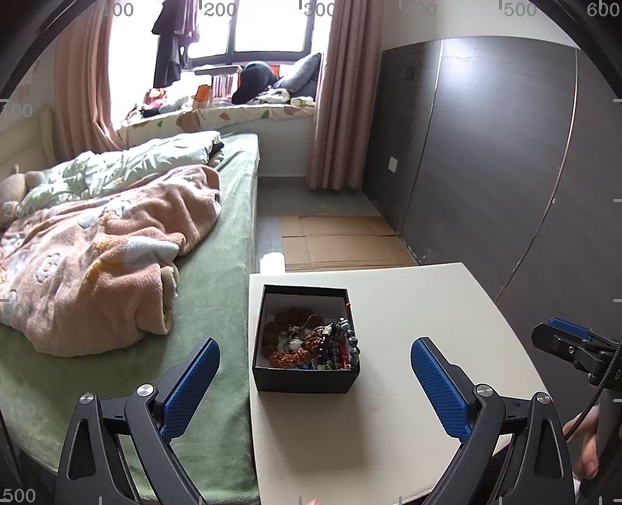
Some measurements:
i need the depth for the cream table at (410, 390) Approximately 239 millimeters.
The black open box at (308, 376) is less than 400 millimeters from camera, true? Yes.
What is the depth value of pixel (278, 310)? Approximately 302 millimeters.
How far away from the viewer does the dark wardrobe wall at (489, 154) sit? Approximately 647 millimeters.
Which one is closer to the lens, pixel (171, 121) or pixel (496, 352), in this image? Pixel (496, 352).
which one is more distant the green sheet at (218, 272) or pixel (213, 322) The green sheet at (218, 272).
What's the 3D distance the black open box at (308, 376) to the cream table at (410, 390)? Approximately 136 millimeters.
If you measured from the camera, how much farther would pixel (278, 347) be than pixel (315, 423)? Approximately 69 millimeters.
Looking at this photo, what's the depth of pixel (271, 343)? Approximately 267 millimeters.
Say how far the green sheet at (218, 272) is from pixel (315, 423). Approximately 276 millimeters.
